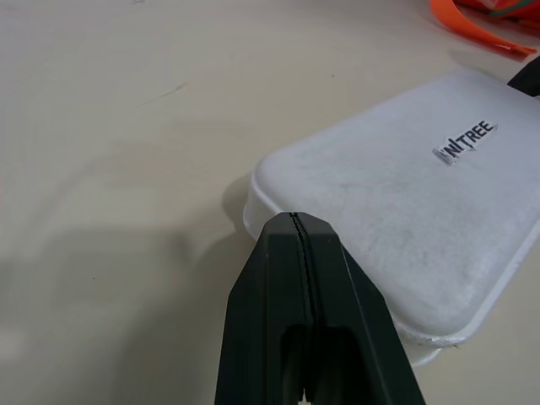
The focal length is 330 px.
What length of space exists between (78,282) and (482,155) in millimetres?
170

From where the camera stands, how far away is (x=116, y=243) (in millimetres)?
131

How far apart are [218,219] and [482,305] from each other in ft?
0.33

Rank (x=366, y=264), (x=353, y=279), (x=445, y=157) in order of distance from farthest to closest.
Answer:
1. (x=445, y=157)
2. (x=366, y=264)
3. (x=353, y=279)

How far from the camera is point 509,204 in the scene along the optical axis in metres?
0.12

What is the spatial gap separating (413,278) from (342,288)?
4.0cm

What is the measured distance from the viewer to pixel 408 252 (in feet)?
0.32

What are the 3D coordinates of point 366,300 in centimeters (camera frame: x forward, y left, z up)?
(6.4, -1.8, -1.9)

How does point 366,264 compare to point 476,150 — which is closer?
point 366,264

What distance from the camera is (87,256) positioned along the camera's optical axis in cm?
12.6

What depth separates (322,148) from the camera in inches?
5.06

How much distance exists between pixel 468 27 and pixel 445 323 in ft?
1.29

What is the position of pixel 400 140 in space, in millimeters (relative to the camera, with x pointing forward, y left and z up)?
(140, -55, 27)

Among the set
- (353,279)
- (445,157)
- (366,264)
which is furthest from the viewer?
(445,157)

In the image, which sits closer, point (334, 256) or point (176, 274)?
point (334, 256)

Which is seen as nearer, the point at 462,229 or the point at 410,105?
the point at 462,229

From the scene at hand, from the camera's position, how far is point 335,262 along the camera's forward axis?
70 millimetres

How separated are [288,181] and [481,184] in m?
0.08

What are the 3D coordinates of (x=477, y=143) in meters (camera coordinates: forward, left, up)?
(0.148, -0.093, 0.027)

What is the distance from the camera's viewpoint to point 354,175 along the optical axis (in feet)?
0.39

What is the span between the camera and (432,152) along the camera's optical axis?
137mm

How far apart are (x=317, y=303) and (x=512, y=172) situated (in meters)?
0.12

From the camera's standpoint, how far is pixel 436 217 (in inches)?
4.36
